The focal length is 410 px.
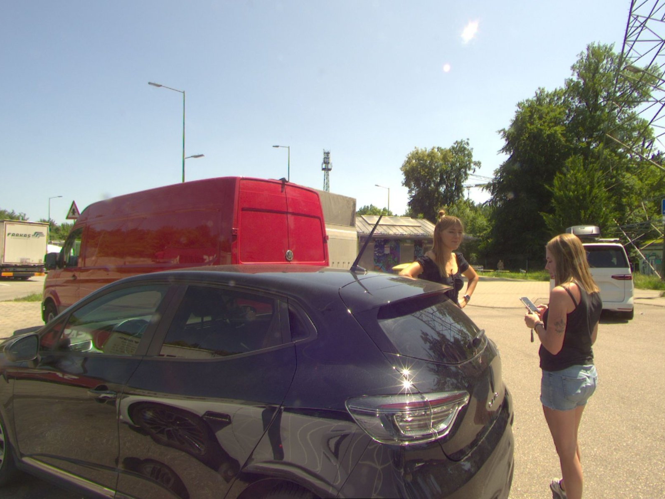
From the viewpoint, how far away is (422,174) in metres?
60.8

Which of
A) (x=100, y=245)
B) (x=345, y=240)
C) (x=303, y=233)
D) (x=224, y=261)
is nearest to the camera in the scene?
(x=224, y=261)

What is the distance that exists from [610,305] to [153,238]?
5718 millimetres

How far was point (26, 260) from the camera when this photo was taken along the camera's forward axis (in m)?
29.3

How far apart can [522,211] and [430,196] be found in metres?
19.0

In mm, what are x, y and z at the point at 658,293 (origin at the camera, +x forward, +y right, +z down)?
(16606, 13923, 1800)

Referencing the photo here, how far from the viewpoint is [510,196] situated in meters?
48.8

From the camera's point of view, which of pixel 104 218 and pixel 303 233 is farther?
pixel 104 218

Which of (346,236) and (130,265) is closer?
(130,265)

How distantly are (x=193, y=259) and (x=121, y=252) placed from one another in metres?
1.98

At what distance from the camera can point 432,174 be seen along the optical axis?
6301 centimetres

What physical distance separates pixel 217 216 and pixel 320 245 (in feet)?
5.17

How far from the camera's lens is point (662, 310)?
11398mm

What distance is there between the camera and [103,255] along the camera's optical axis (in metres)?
7.02

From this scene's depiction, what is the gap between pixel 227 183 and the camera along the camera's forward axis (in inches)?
203

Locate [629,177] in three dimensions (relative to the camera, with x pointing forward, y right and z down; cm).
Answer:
(4699, 3556, -833)

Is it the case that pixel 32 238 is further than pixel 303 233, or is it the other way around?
pixel 32 238

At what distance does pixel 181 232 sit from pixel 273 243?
4.24 ft

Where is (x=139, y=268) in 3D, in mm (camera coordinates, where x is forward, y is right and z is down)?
(6185, -2833, 269)

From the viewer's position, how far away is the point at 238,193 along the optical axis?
16.6ft

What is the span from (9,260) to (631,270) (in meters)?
34.6

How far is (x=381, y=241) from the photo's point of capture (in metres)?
29.4

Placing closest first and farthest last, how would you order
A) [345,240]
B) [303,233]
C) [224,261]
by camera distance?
[224,261] → [303,233] → [345,240]
